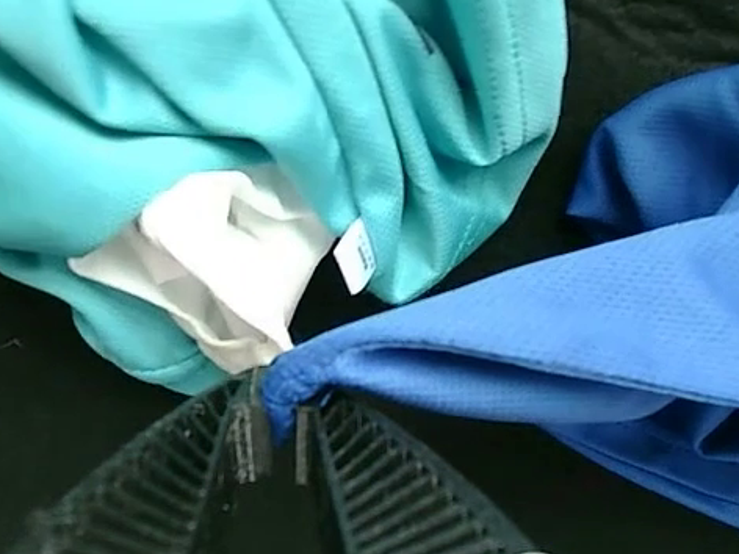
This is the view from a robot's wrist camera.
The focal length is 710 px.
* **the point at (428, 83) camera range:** 164 mm
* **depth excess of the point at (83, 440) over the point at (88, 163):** 105 mm
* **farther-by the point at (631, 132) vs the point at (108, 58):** 50 mm
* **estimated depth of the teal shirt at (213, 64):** 145 mm
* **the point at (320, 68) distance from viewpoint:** 150 mm
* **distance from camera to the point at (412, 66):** 162 mm
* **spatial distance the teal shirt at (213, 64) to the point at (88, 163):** 33 mm
